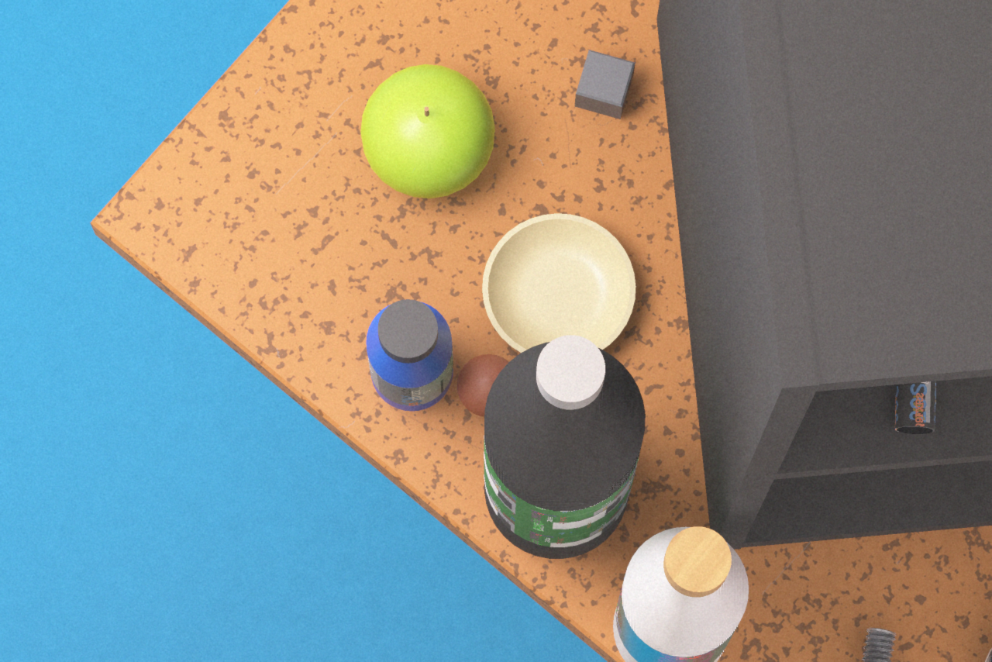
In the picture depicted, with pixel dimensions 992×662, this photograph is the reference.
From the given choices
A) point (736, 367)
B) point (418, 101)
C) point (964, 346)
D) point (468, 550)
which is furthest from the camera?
point (468, 550)

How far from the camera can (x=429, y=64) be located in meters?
1.774

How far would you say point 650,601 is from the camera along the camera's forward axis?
1594 millimetres

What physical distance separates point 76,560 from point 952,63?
130.2cm

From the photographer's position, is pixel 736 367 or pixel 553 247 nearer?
pixel 736 367

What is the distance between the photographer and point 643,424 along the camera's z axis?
158.7 centimetres

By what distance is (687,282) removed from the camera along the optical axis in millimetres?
1772

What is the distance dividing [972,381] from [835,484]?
0.684ft

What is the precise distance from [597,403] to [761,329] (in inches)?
4.95

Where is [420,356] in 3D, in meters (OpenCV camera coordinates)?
(-0.038, 0.013, 1.686)

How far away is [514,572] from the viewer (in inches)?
69.36

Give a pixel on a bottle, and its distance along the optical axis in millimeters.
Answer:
[680,598], 1556 millimeters

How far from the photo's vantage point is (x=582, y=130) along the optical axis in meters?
1.814

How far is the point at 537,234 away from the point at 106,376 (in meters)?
0.856

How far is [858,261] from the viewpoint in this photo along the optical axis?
1.364 m

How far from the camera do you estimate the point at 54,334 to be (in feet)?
8.486

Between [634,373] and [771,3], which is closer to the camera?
[771,3]

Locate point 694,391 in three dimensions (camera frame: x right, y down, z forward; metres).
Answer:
(0.105, 0.032, 1.783)
